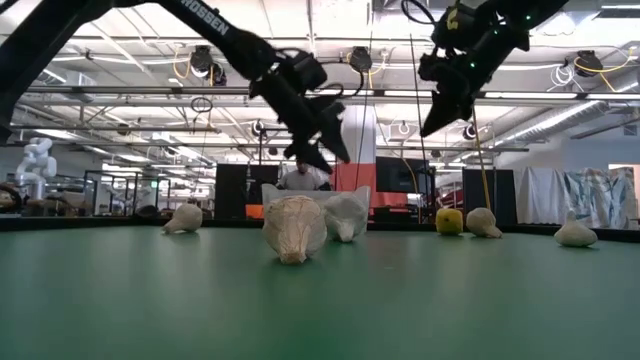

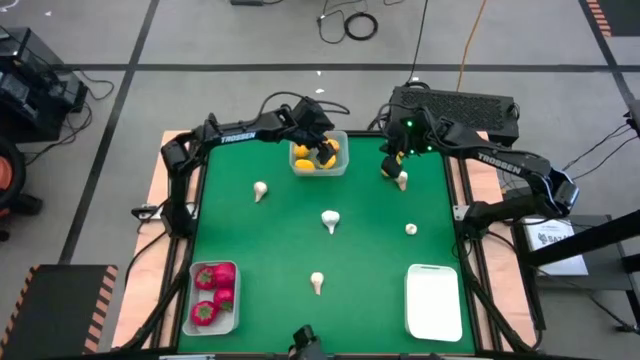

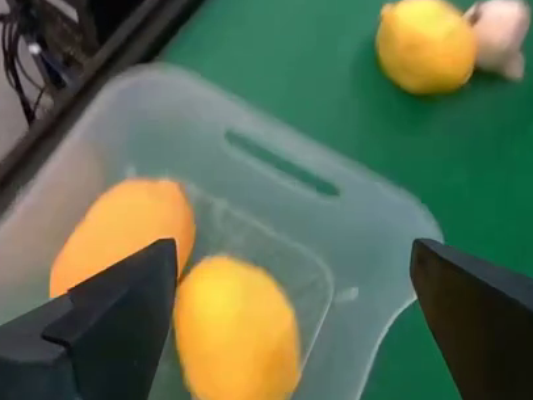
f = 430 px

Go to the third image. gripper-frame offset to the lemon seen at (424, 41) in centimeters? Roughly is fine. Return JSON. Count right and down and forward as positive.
{"right_cm": 9, "down_cm": -5, "forward_cm": 18}
